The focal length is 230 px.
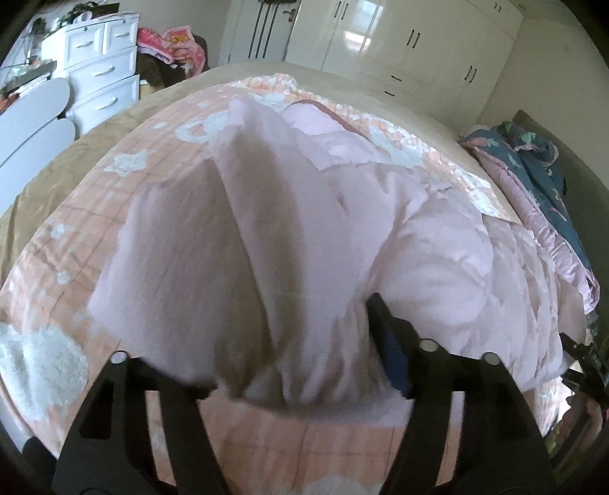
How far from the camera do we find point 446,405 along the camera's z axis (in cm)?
4.4

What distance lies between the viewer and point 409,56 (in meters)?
1.70

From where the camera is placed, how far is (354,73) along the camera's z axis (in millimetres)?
1978

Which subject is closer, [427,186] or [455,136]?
[427,186]

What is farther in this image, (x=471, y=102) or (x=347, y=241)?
(x=471, y=102)

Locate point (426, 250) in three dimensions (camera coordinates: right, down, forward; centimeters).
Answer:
(7.2, 0.5, 12.6)

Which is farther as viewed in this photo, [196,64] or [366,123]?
[196,64]

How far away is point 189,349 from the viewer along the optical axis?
69mm

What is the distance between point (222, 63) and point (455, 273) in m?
3.56

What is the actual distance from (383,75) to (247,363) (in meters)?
2.75

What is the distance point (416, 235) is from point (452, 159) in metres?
0.85

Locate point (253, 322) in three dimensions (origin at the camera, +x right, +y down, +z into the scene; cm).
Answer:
(-1.9, 3.1, 8.4)

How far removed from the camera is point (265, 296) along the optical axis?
0.290ft

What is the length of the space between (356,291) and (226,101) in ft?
1.70

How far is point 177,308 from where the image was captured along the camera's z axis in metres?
0.07

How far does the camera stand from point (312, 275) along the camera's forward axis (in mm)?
97

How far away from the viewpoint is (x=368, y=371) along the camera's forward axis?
0.276 feet

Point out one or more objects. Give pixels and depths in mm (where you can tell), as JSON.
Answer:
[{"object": "peach-and-white patterned fleece blanket", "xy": [76, 229]}, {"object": "pale pink quilted padded coat", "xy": [437, 244], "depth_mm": 132}, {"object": "dark floral quilt", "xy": [540, 171]}]
